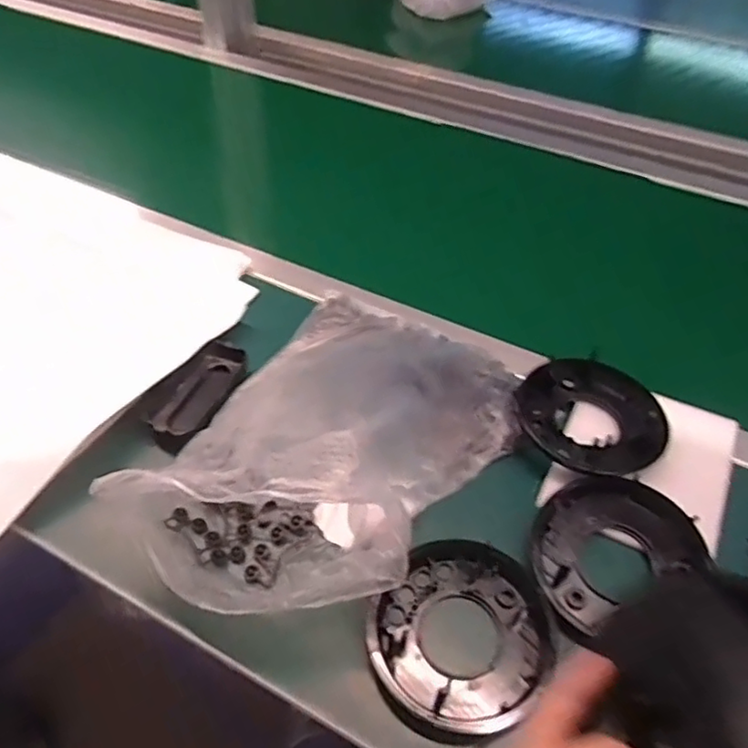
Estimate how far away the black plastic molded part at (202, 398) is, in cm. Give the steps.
Edge pixels: (244, 350), (154, 441)
Physical size ≈ 11.8 cm
Apparent size = √((244 − 154)² + (441 − 350)²) = 128 px
Focal length ≈ 640 px
Distance = focal length × physical size ÷ apparent size = 640 × 11.8 ÷ 128 = 59.0 cm
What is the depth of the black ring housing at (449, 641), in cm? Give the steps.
Edge pixels: (459, 538), (459, 744)
Physical size ≈ 14.6 cm
Apparent size = 744 − 538 = 206 px
Distance = focal length × physical size ÷ apparent size = 640 × 14.6 ÷ 206 = 45.4 cm
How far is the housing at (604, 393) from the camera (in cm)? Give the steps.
Edge pixels: (518, 420), (667, 420)
Physical size ≈ 13.4 cm
Apparent size = 667 − 518 = 149 px
Distance = focal length × physical size ÷ apparent size = 640 × 13.4 ÷ 149 = 57.6 cm
